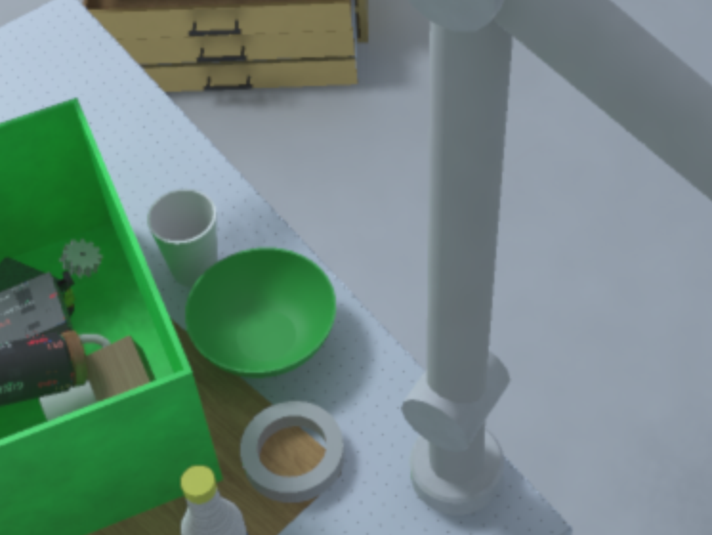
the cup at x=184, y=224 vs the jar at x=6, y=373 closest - The jar.
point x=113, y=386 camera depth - 4.9 feet.
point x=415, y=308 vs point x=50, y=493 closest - Point x=50, y=493.
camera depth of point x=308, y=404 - 5.2 feet.
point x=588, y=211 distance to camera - 9.3 feet.
